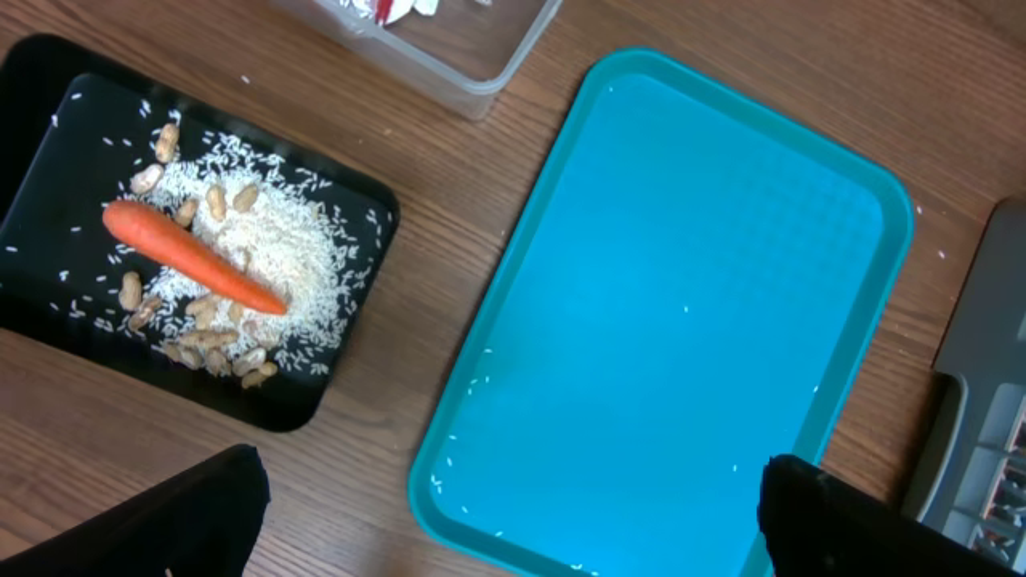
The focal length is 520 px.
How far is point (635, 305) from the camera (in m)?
0.42
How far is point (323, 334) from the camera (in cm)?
39.1
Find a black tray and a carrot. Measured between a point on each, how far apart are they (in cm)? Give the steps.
Black tray: pixel (47, 111), depth ~ 36.3 cm
Carrot: pixel (191, 255), depth ~ 35.5 cm
Difference across the image ~ 14.8 cm
Depth difference = 36.3 - 35.5 = 0.8 cm
Straight-line distance = sqrt(difference across the image**2 + depth difference**2) = sqrt(14.8**2 + 0.8**2) = 14.8 cm
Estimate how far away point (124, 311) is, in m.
0.37
